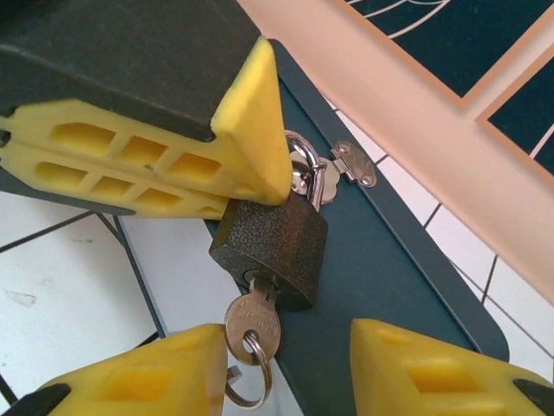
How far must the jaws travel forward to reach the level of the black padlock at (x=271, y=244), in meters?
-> 0.017m.
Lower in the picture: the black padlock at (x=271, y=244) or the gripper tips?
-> The gripper tips.
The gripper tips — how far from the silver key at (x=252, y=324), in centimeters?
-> 1.1cm.
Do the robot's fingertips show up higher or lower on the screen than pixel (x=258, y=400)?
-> Higher.
